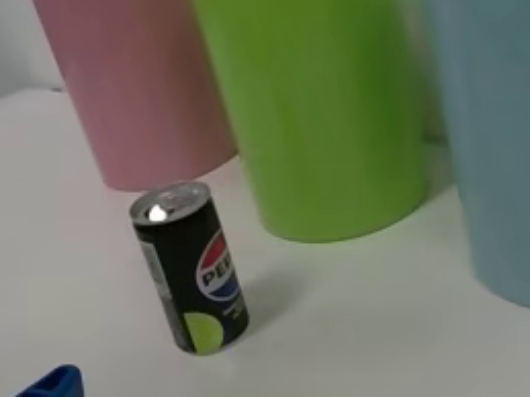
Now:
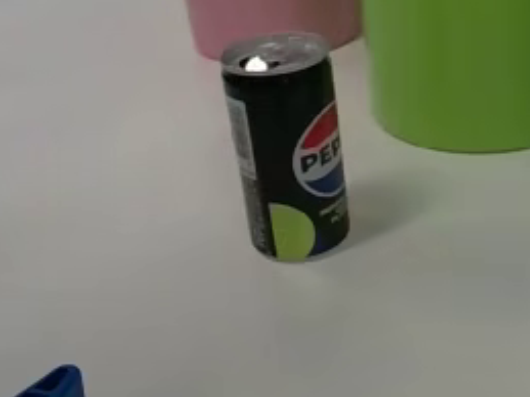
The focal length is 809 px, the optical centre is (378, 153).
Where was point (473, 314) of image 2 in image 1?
[344, 369]
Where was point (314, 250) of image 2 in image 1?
[223, 342]
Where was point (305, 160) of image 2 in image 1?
[206, 277]
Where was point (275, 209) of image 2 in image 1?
[189, 317]
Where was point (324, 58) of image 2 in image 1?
[208, 199]
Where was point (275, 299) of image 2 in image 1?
[198, 385]
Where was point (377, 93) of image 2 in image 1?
[257, 204]
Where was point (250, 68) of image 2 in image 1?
[153, 217]
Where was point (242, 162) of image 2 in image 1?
[158, 287]
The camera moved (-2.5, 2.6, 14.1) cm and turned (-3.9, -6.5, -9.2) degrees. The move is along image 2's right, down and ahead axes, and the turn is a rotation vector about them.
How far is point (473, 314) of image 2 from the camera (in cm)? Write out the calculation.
Same point in image 1: (344, 369)
Lens distortion: small
Without the rotation = (344, 369) rotated by (3.9, 6.5, 9.2) degrees = (406, 310)
Disparity in x = 406 − 473 = -67 px
Pixels from centre = 406 − 378 = 28 px
Depth = (focal length × move right − pixels from centre × move ahead) ÷ disparity = (809 × (-2.5) − 28 × 14.1) ÷ (-67) = (-2022.5 − 394.8) ÷ (-67) = -2417.3 ÷ (-67) = 36.1 cm
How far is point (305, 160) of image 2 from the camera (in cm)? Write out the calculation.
Same point in image 1: (206, 277)
Lens distortion: small
Without the rotation = (206, 277) rotated by (3.9, 6.5, 9.2) degrees = (288, 199)
Disparity in y = 199 − 160 = 39 px
Pixels from centre = 199 − 153 = 46 px
Depth = (focal length × move down − pixels from centre × move ahead) ÷ disparity = (809 × 2.6 − 46 × 14.1) ÷ 39 = (2103.4 − 648.6) ÷ 39 = 1454.8 ÷ 39 = 37.3 cm
